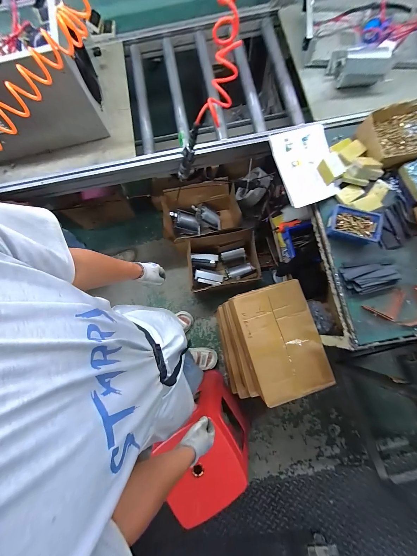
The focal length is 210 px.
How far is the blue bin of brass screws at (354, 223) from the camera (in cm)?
67.5
